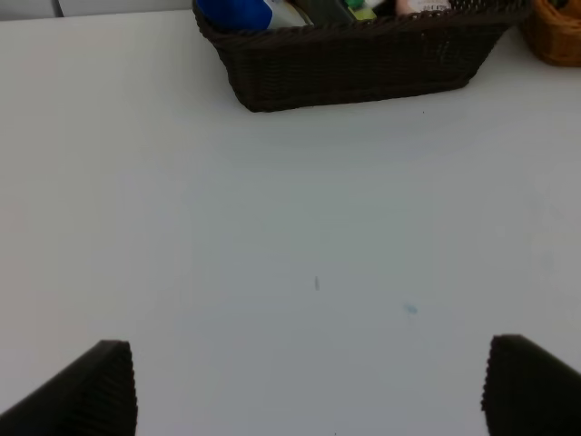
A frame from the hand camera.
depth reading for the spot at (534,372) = 10.0 centimetres.
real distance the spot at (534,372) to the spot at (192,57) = 54.9 centimetres.
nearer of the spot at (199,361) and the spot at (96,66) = The spot at (199,361).
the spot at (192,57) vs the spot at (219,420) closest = The spot at (219,420).
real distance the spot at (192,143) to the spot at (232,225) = 10.2 centimetres.
